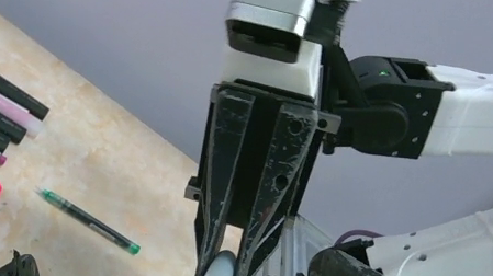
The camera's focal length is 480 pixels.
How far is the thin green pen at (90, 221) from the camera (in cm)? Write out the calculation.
Actual span ≈ 12.2 cm
Edge pixels: (37, 188), (138, 251)
Apparent span = √((138 − 37)² + (251 − 188)²) = 119 px
Distance = focal length × actual span ÷ apparent span = 480 × 12.2 ÷ 119 = 49.2 cm
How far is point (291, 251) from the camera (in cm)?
71.5
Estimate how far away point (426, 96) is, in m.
0.328
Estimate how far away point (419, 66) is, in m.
0.357
